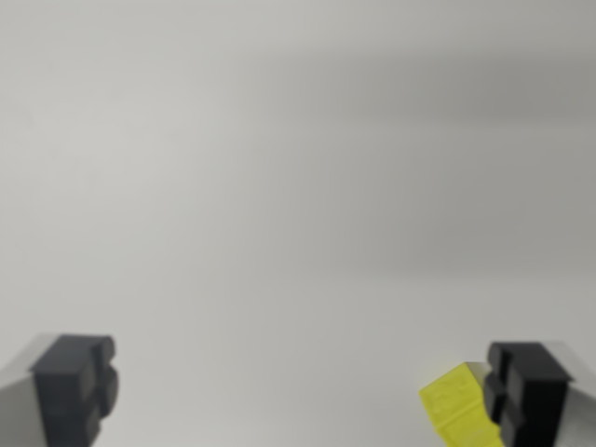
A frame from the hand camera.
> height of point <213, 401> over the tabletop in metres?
0.000 m
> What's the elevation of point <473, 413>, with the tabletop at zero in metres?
0.054 m
